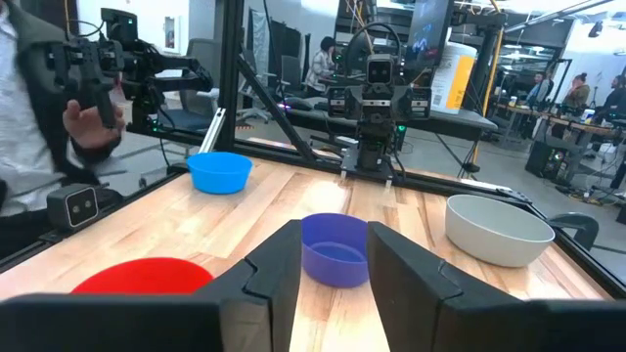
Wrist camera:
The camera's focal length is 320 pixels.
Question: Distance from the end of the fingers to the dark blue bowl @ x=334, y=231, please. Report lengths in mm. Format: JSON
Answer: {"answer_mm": 355}

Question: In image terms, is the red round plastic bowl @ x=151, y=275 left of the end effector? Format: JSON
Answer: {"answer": true}

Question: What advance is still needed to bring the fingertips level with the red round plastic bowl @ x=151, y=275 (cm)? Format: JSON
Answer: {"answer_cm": 15.8}

